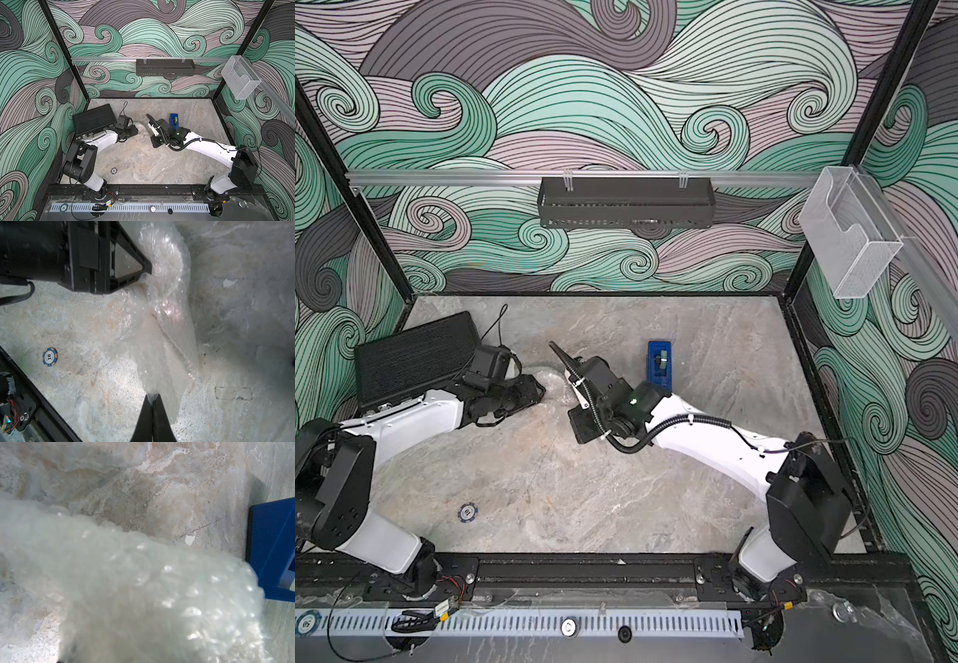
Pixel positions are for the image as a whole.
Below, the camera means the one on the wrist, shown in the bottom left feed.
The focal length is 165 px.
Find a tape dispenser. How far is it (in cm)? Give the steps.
Position in the image: (277, 550)
Edge pixels: (281, 601), (289, 498)
Apparent size = √((289 - 281)² + (601 - 498)²) = 103 px
True size ≈ 14.8 cm
Depth = focal length · true size / apparent size = 165 · 14.8 / 103 = 23.7 cm
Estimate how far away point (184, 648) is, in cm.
8.0
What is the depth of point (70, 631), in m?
0.14
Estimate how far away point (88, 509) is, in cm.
15.5
